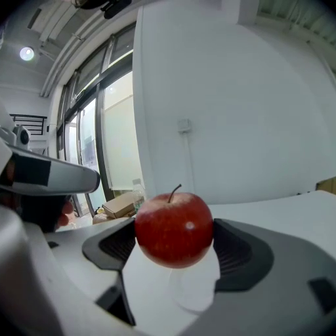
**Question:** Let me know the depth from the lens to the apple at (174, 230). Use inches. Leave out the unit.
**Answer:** 2.2

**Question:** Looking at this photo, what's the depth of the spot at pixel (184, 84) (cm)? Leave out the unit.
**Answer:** 56.5

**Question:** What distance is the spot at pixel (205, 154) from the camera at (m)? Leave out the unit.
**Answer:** 0.584

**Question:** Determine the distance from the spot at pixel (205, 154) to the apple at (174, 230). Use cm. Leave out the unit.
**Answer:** 58.7

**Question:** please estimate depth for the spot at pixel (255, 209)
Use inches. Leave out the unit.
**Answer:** 13.6

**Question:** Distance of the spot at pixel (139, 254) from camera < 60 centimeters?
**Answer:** yes

